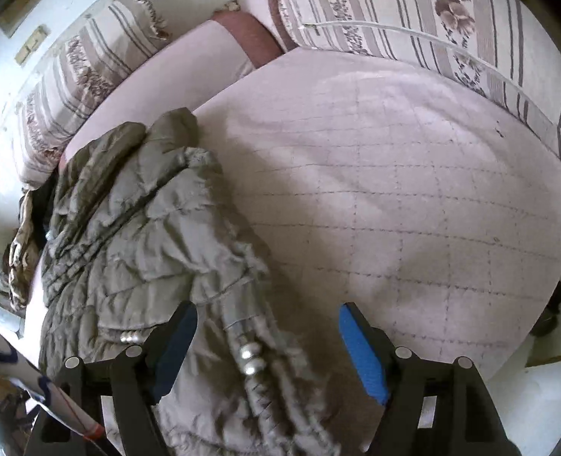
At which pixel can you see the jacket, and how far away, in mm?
[138,227], 237 mm

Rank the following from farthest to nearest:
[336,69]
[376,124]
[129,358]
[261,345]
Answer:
1. [336,69]
2. [376,124]
3. [261,345]
4. [129,358]

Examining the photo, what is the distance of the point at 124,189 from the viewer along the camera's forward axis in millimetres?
271

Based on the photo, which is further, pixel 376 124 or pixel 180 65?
pixel 180 65

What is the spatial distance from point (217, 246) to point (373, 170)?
153mm

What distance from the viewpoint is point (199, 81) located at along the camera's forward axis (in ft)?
1.670

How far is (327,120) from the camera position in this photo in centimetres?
26.7

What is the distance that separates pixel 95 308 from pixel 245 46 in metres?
0.674

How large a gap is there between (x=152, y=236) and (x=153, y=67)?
56.0 cm

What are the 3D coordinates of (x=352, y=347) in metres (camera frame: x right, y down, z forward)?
(0.031, 0.050, 0.087)

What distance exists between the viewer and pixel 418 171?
17.8 cm

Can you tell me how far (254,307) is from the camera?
13.1 cm

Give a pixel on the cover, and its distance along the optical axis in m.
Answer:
[404,189], 0.177 m

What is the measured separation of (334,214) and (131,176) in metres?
0.274

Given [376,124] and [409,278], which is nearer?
[409,278]

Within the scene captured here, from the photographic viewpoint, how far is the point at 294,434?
84 mm

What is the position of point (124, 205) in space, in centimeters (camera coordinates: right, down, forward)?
(-21.0, -3.3, 26.5)

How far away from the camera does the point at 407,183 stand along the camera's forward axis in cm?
17.8

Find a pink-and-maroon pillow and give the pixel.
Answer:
[233,37]

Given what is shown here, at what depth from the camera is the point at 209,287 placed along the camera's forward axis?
158 mm
